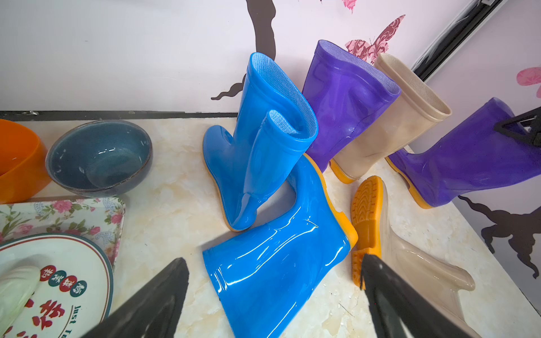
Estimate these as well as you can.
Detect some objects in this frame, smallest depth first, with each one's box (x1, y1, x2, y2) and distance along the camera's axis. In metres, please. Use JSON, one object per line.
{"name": "blue rain boot", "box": [203, 53, 318, 231], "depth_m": 0.173}
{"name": "white plate", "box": [0, 234, 113, 338], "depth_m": 0.260}
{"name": "beige rain boot", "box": [331, 54, 451, 184], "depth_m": 0.319}
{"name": "blue rain boot", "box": [203, 154, 358, 338], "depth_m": 0.322}
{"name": "dark blue bowl", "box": [46, 120, 153, 197], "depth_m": 0.353}
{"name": "beige rain boot", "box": [351, 176, 481, 338], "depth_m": 0.422}

